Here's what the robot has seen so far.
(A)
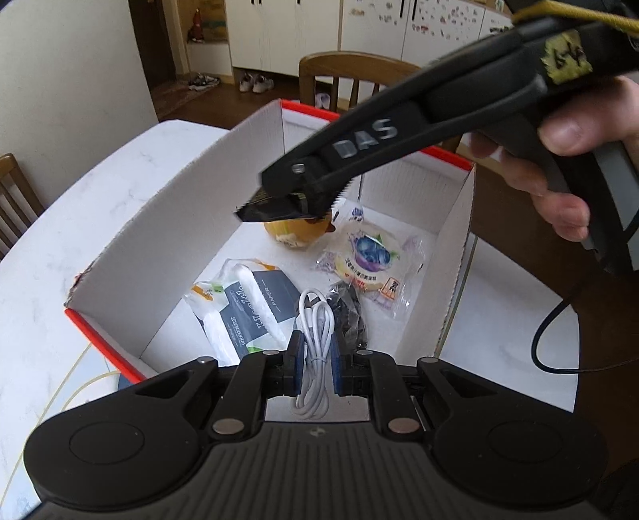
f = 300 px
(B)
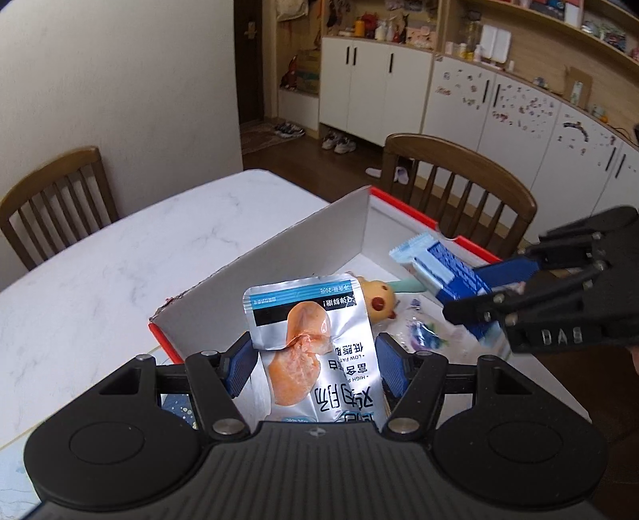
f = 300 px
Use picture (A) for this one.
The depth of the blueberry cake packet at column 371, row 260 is 0.253 m.
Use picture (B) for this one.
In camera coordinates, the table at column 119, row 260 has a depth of 0.390 m.
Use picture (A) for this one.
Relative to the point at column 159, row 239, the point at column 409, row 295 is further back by 0.057 m.
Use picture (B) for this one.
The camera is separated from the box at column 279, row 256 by 0.284 m.
